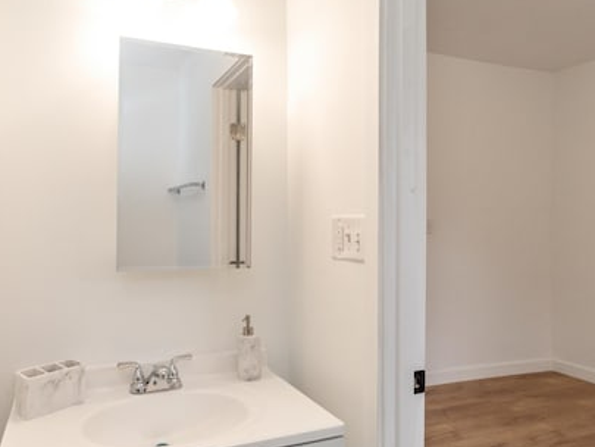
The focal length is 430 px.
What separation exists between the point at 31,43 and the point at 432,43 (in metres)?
2.82

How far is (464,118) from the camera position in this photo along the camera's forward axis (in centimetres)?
359

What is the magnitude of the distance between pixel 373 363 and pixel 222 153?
79 centimetres

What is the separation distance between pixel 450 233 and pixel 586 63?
5.60 ft

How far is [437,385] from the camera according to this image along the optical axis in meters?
3.39

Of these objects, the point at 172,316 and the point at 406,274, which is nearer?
the point at 406,274

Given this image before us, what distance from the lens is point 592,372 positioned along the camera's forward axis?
3.67 meters

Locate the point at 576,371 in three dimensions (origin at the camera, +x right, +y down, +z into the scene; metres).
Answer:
(2.20, 1.20, 3.77)

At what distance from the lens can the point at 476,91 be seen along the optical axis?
3.65 metres

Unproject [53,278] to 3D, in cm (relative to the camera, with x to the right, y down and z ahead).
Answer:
(-72, 16, 116)

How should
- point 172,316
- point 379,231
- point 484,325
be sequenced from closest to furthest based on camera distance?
point 379,231 < point 172,316 < point 484,325

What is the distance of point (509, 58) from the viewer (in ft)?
11.9

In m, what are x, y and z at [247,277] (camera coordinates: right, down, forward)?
(-0.18, 0.19, 1.47)

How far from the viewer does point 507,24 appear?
10.0 feet

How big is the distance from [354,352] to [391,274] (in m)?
0.25

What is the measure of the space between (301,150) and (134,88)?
568 millimetres

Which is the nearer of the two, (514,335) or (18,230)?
(18,230)

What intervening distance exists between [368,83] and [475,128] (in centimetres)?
276

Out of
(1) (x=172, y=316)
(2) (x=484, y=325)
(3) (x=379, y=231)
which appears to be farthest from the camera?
(2) (x=484, y=325)

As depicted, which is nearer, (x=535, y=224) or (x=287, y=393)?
(x=287, y=393)

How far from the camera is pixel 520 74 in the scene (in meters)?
3.86

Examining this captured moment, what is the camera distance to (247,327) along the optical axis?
1369 millimetres

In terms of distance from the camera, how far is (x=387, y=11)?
44.1 inches
